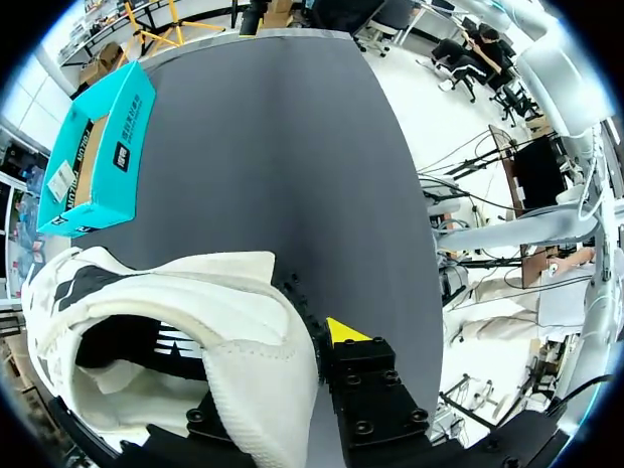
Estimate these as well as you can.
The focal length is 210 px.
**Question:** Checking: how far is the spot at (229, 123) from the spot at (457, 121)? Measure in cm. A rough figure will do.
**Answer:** 232cm

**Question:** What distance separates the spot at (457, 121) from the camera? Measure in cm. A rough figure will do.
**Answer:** 163cm

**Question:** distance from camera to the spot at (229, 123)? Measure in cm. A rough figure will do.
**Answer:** 42cm

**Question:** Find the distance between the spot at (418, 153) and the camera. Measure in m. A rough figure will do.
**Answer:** 1.41m

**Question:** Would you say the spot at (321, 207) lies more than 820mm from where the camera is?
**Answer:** no

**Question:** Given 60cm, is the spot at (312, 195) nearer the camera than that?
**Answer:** yes

